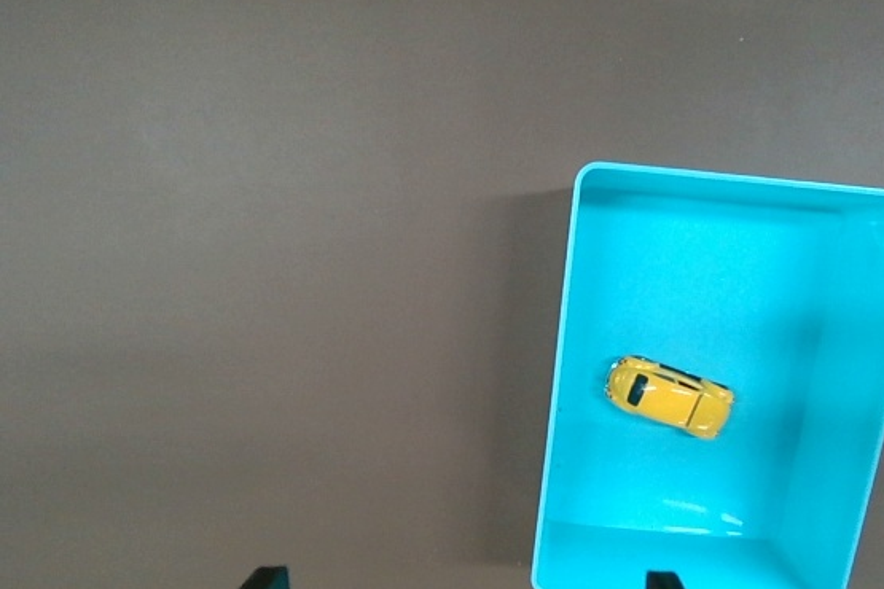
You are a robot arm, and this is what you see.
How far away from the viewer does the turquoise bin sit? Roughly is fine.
51 cm
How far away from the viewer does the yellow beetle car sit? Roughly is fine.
50 cm
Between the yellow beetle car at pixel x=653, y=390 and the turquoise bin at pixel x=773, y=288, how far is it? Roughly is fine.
13 cm
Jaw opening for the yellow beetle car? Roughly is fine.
4 cm
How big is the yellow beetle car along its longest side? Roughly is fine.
10 cm
